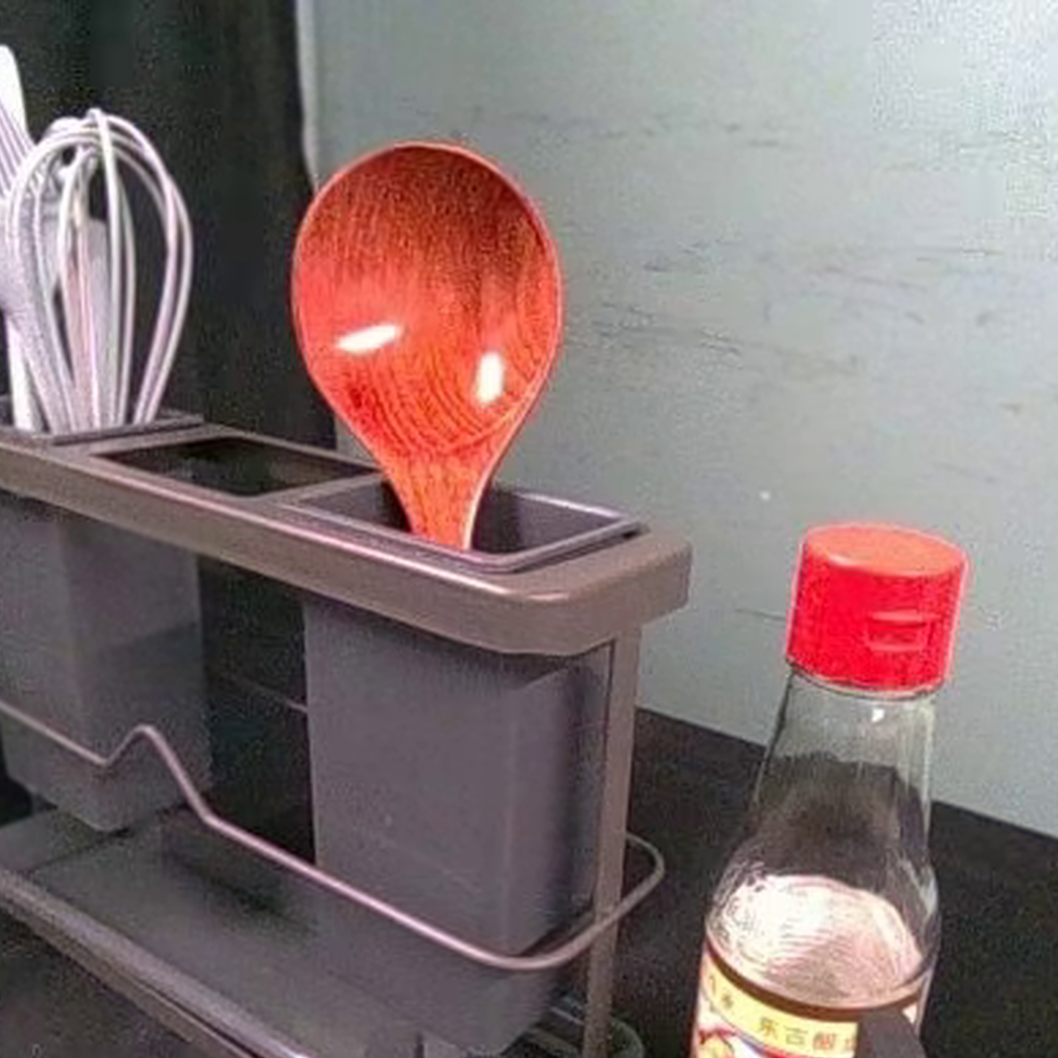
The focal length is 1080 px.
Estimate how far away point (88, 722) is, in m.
0.309
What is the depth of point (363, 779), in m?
0.242
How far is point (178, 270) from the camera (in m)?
0.292
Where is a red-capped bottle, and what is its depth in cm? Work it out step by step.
Position in the image: (825, 898)
Opposite edges: (724, 872), (936, 922)
Apparent span = √((936 - 724)² + (922 - 872)²) = 218 px
Actual span ≈ 4.3 cm
Distance from the camera = focal length × actual span / apparent span = 1080 × 4.3 / 218 = 21.3 cm
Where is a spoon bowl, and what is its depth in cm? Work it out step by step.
Position in the image: (425, 284)
Opposite edges: (360, 437), (488, 164)
Apparent span = √((488 - 360)² + (437 - 164)²) = 302 px
Actual span ≈ 6.6 cm
Distance from the camera = focal length × actual span / apparent span = 1080 × 6.6 / 302 = 23.6 cm
